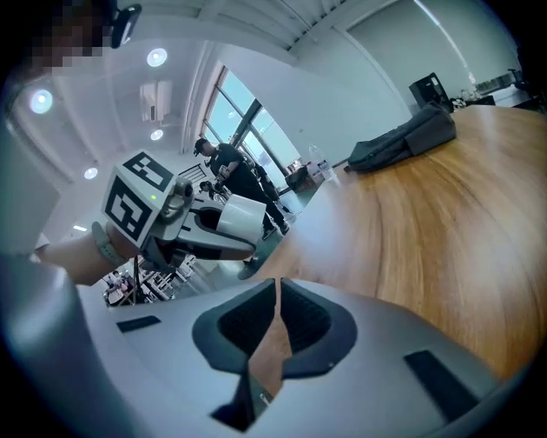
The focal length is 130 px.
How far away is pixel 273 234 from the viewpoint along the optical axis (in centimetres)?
205.9

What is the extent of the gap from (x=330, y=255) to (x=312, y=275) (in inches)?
2.14

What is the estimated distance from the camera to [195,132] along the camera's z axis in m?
4.423

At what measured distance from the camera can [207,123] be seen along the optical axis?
13.743 ft

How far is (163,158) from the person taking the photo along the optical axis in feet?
15.628

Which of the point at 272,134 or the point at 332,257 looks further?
the point at 272,134

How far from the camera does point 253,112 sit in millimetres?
3104

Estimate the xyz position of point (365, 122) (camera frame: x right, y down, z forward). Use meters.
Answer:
(1.716, -1.801, 1.794)

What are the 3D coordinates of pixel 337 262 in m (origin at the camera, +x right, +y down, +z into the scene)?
(0.118, 0.080, 0.223)

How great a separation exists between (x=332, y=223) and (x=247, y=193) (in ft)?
5.073

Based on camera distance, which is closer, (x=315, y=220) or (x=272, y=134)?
(x=315, y=220)

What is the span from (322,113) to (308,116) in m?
0.307

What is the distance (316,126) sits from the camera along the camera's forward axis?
7.783 feet

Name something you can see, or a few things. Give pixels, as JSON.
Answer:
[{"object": "tape", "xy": [233, 219]}]

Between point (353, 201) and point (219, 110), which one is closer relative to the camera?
point (353, 201)

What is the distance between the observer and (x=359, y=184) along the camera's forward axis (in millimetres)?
396

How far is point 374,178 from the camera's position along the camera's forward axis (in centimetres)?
35.5

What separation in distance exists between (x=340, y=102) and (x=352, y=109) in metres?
0.265
